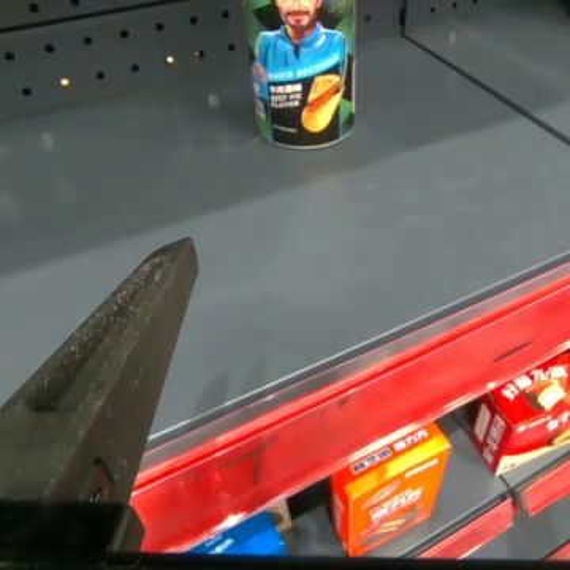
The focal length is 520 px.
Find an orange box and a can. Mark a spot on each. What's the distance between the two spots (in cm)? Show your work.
Orange box: pixel (383, 491), depth ≈ 42.2 cm
Can: pixel (300, 30), depth ≈ 29.7 cm
Difference in the image plane ≈ 31.9 cm
Depth difference = 42.2 - 29.7 = 12.5 cm
Total distance = √(difference in the image plane² + depth difference²) = √(31.9² + 12.5²) = 34.3 cm
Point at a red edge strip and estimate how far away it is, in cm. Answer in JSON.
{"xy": [486, 528], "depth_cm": 56.3}
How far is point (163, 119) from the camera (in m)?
0.363
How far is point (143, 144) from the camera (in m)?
0.342
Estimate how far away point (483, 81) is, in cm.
40.7
